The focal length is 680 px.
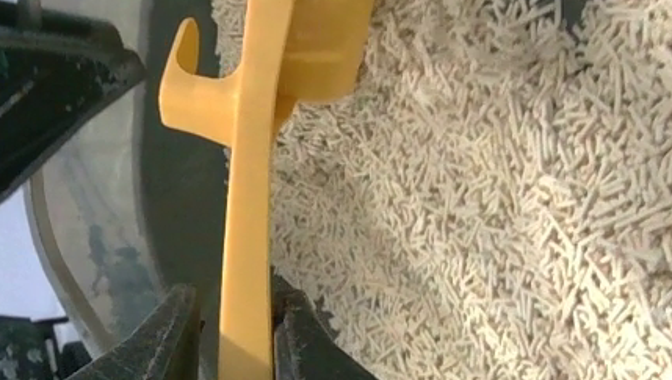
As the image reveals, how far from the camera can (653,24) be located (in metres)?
0.159

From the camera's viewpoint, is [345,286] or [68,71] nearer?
[68,71]

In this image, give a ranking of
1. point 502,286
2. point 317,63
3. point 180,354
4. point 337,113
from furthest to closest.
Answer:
point 337,113 > point 502,286 > point 317,63 > point 180,354

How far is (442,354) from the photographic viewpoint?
22.5cm

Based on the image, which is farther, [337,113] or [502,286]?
[337,113]

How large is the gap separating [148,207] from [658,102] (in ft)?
0.677

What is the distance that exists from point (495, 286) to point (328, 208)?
0.081 metres

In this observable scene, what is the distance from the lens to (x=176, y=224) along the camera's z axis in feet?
0.979

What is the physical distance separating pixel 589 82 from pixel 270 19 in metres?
0.080

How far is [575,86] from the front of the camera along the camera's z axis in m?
0.177

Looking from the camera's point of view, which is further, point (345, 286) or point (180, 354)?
point (345, 286)

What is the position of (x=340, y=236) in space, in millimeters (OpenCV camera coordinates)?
(1, 18, 260)

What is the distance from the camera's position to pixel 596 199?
0.173m

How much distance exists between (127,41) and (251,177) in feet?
0.441

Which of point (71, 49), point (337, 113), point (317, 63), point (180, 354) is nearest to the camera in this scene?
point (180, 354)

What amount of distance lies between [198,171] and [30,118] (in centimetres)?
8.9

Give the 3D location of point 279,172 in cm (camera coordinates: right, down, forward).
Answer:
(-2.4, -0.7, 27.8)

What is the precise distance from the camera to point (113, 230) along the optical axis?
27.7cm

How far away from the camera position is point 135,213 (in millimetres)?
289

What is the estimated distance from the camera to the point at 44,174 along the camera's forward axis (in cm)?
24.7

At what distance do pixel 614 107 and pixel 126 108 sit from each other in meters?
0.182

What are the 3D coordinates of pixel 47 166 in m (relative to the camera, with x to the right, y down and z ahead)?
(-0.109, -0.009, 0.247)

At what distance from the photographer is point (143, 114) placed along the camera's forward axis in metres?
0.277
